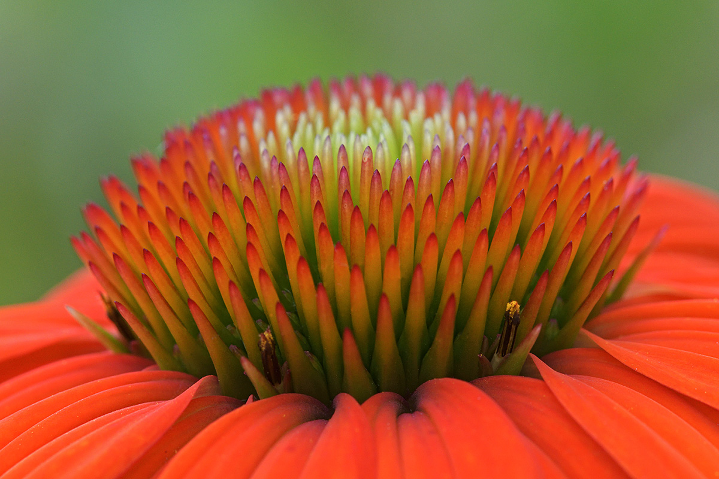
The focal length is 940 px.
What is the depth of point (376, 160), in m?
0.060
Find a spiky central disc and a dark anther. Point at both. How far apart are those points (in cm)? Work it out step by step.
Spiky central disc: pixel (362, 240), depth ≈ 5.5 cm
Dark anther: pixel (509, 329), depth ≈ 5.4 cm
Gap across the image ≈ 1.0 cm
Depth gap = 5.5 - 5.4 = 0.1 cm
Straight-line distance = √(gap across the image² + depth gap²) = √(1.0² + 0.1²) = 1.0 cm
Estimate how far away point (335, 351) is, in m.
0.054
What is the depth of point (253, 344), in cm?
5.5
